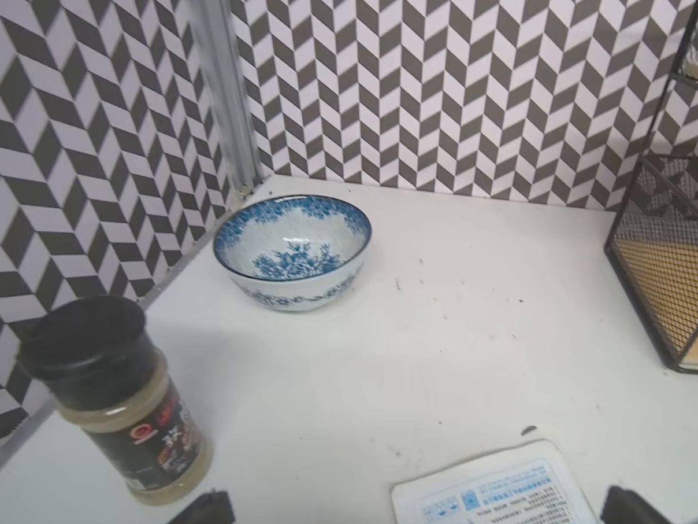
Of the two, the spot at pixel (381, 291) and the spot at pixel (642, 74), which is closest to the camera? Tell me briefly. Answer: Going with the spot at pixel (381, 291).
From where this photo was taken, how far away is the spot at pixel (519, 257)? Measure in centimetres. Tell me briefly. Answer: Depth: 36.1 centimeters.
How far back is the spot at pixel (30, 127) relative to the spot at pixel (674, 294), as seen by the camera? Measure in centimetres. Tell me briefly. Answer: By about 5.6 centimeters.
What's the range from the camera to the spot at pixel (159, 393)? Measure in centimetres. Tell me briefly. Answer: 18.5 centimeters, roughly.
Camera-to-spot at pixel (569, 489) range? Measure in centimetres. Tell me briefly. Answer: About 19.6 centimeters from the camera.
